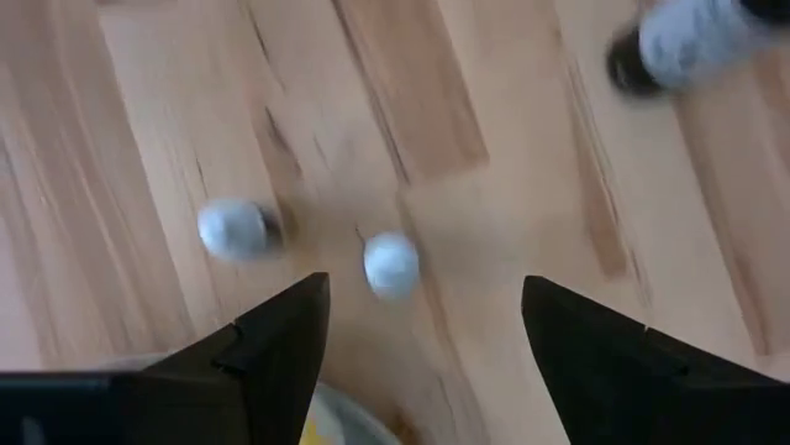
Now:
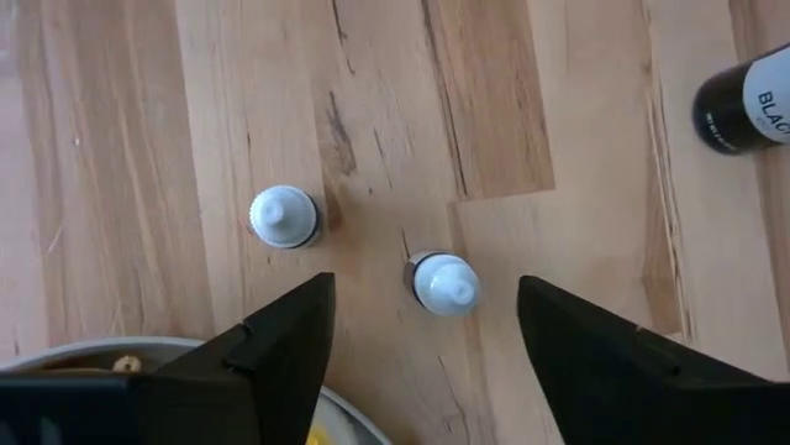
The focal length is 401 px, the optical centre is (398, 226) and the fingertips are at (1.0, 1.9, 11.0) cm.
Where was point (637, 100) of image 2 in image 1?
[553, 63]
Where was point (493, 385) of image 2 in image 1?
[463, 354]
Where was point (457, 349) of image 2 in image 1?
[425, 323]
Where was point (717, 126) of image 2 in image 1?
[629, 73]
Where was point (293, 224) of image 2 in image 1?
[252, 237]
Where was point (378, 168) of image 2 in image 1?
[322, 171]
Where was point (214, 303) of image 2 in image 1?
[192, 317]
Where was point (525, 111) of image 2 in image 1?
[449, 95]
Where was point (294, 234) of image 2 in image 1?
[254, 246]
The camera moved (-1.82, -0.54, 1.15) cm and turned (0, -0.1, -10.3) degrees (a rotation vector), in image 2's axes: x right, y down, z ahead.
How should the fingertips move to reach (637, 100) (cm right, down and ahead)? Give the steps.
Match in image 1: (553, 63)
Lens distortion: small
Without the rotation = (553, 63) rotated by (0, 0.1, 10.3) degrees = (580, 93)
Disparity in x = 580 - 637 = -57 px
Pixels from centre = 580 - 398 = 182 px
Depth = (focal length · move right - pixels from centre · move ahead) / disparity = (401 · (-1.82) - 182 · 1.15) / (-57) = (-729.82 - 209.3) / (-57) = -939.12 / (-57) = 16.5 cm
Right of the camera ≈ 10.0 cm
Down from the camera ≈ -5.2 cm
From the fingertips = (right, down, depth) - fingertips = (10.0, -5.2, 16.5) - (1.0, 1.9, 11.0) = (9.0, -7.1, 5.5) cm
Between the fingers? no
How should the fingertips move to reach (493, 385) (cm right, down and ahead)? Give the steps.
Match in image 1: (463, 354)
Lens distortion: small
Without the rotation = (463, 354) rotated by (0, 0.1, 10.3) degrees = (440, 364)
Disparity in x = 440 - 493 = -53 px
Pixels from centre = 440 - 398 = 42 px
Depth = (focal length · move right - pixels from centre · move ahead) / disparity = (401 · (-1.82) - 42 · 1.15) / (-53) = (-729.82 - 48.3) / (-53) = -778.12 / (-53) = 14.7 cm
Right of the camera = (x - centre x) · depth / focal length = (493 - 398) · 14.7 / 401 = 3.5 cm
Down from the camera = (y - centre y) · depth / focal length = (385 - 226) · 14.7 / 401 = 5.8 cm
From the fingertips = (right, down, depth) - fingertips = (3.5, 5.8, 14.7) - (1.0, 1.9, 11.0) = (2.5, 3.9, 3.7) cm
Between the fingers? no
